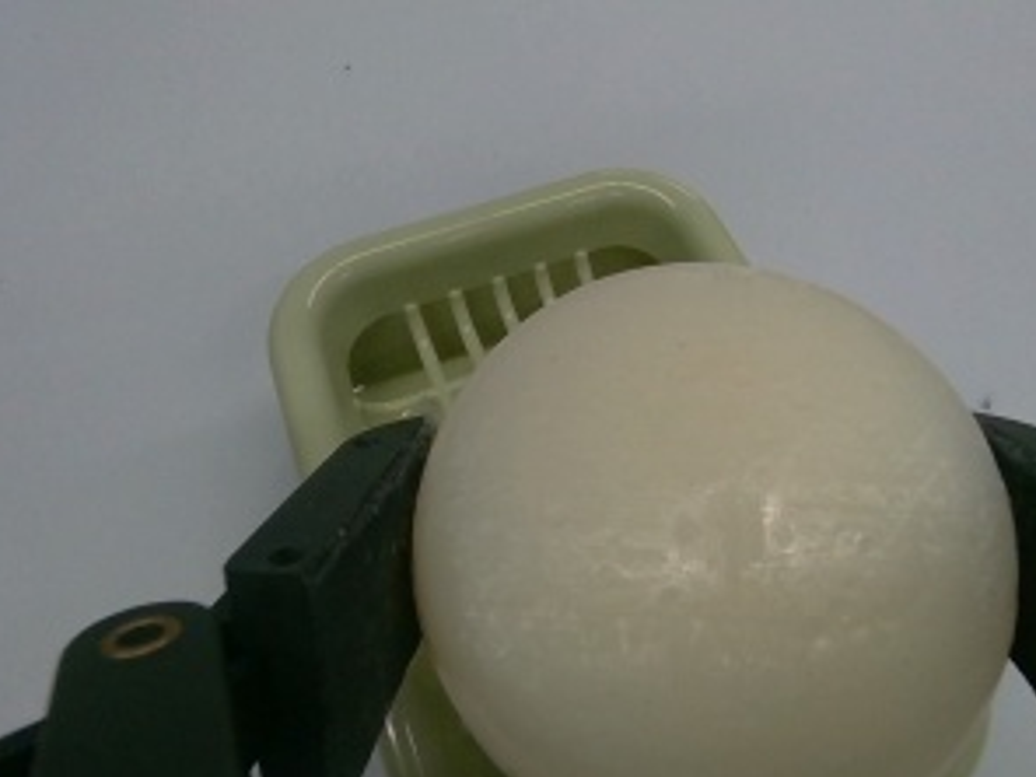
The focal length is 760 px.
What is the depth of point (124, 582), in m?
0.137
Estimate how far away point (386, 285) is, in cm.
13.8
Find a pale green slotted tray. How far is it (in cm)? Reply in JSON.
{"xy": [411, 299], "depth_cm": 14.2}
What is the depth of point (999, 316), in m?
0.177
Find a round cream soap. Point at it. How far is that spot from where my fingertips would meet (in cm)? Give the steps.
Where the fingertips would meet: at (688, 463), depth ≈ 11.2 cm
Round cream soap: at (715, 544), depth ≈ 6.8 cm
Forward = object depth - fingertip depth = 6.8 - 11.2 = -4.4 cm
Right of the fingertips ≈ -0.2 cm
Down from the fingertips ≈ 0.5 cm
Straight-line distance = √(forward² + right² + down²) = √((-4.4)² + (-0.2)² + 0.5²) = 4.4 cm
